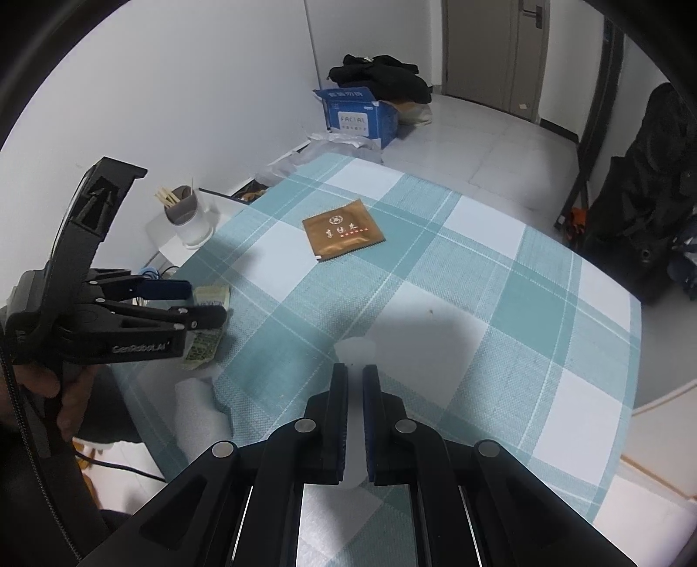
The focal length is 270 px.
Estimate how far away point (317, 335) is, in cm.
19.5
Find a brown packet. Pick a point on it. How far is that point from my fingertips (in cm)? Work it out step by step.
Where the fingertips would meet: at (357, 376), depth ≈ 12.9 cm
Brown packet: at (340, 231), depth ≈ 24.4 cm
Ahead = object depth − fingertip depth = 24.4 − 12.9 = 11.5 cm
Right of the fingertips ≈ -1.5 cm
Down from the fingertips ≈ -10.2 cm
Distance = √(ahead² + right² + down²) = √(11.5² + (-1.5)² + (-10.2)²) = 15.4 cm
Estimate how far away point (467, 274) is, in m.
0.208
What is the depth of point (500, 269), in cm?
20.7
